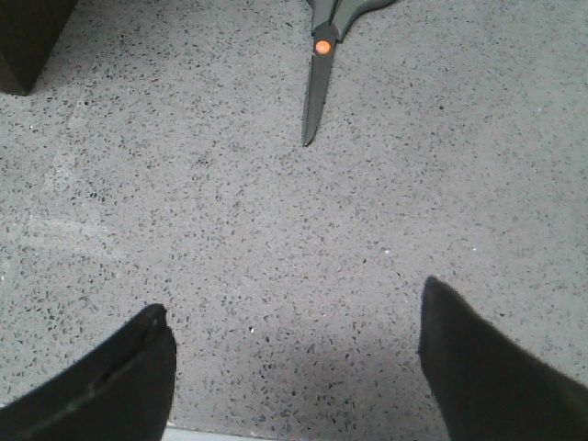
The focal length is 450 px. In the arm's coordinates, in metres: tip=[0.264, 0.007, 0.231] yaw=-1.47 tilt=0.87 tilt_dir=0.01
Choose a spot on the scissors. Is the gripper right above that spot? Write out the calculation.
Scissors: pixel (333, 16)
Where the gripper would land: (278, 395)
Gap right in the image ≈ 0.040 m
Gap up in the image ≈ 0.260 m
Image right, in the arm's axes = (cos(yaw), sin(yaw)) = (cos(-1.47), sin(-1.47)) = (0.101, -0.995)
Image up, in the arm's axes = (-sin(yaw), cos(yaw)) = (0.995, 0.101)
Move = gap right × image right + gap up × image up = 0.040 × (0.101, -0.995) + 0.260 × (0.995, 0.101) = (0.263, -0.014) m
Goal = tip + move = (0.264, 0.007) + (0.263, -0.014) = (0.527, -0.007) m
Distance to move = √(0.263² + (-0.014)²) = 0.263 m
Lined up (within 0.02 m)? 0.263 ≥ 0.02, so no
